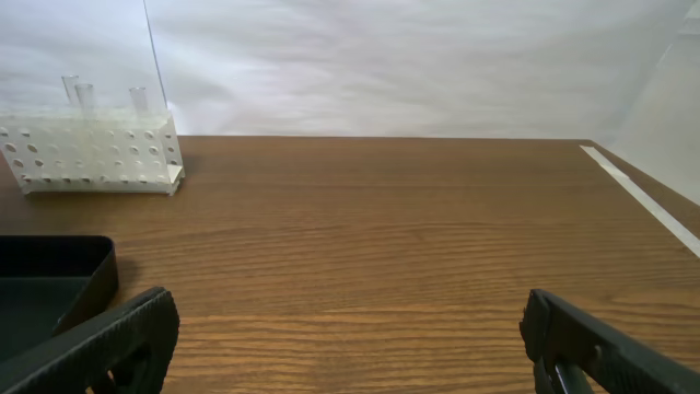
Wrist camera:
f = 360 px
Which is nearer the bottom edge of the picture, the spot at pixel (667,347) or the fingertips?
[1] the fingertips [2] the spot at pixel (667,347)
[2] the spot at pixel (667,347)
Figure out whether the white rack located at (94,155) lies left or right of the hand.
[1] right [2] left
[2] left
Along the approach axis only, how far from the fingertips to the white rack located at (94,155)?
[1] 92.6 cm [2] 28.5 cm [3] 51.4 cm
[2] 28.5 cm
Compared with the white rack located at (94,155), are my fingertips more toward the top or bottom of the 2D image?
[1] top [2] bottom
[2] bottom
